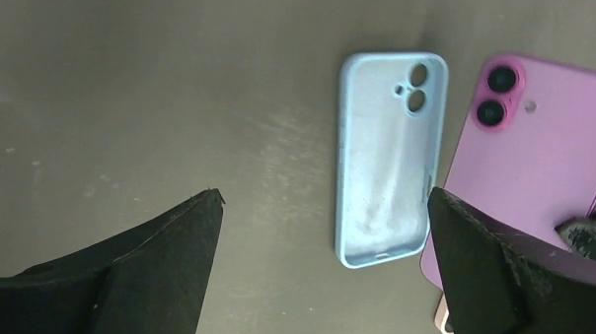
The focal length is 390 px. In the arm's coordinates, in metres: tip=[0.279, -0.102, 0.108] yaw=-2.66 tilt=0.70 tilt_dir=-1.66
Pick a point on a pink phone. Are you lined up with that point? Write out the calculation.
Pink phone: pixel (547, 129)
Where the gripper would land if lowered straight down: (258, 139)
Gap right in the image ≈ 0.117 m
Gap up in the image ≈ 0.016 m
Image right, in the arm's axes = (cos(yaw), sin(yaw)) = (cos(-2.66), sin(-2.66)) = (-0.886, -0.463)
Image up, in the arm's axes = (-sin(yaw), cos(yaw)) = (0.463, -0.886)
Move = gap right · image right + gap up · image up = 0.117 · (-0.886, -0.463) + 0.016 · (0.463, -0.886) = (-0.096, -0.068) m
Target = tip + move = (0.279, -0.102) + (-0.096, -0.068) = (0.183, -0.170) m
Distance to move = √((-0.096)² + (-0.068)²) = 0.118 m
Lined up (within 0.02 m)? 0.118 ≥ 0.02, so no
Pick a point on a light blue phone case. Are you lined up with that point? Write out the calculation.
Light blue phone case: pixel (389, 143)
Where the gripper would land if lowered straight down: (258, 139)
Gap right in the image ≈ 0.091 m
Gap up in the image ≈ -0.014 m
Image right, in the arm's axes = (cos(yaw), sin(yaw)) = (cos(-2.66), sin(-2.66)) = (-0.886, -0.463)
Image up, in the arm's axes = (-sin(yaw), cos(yaw)) = (0.463, -0.886)
Move = gap right · image right + gap up · image up = 0.091 · (-0.886, -0.463) + (-0.014) · (0.463, -0.886) = (-0.087, -0.030) m
Target = tip + move = (0.279, -0.102) + (-0.087, -0.030) = (0.192, -0.132) m
Distance to move = √((-0.087)² + (-0.030)²) = 0.092 m
Lined up (within 0.02 m)? 0.092 ≥ 0.02, so no
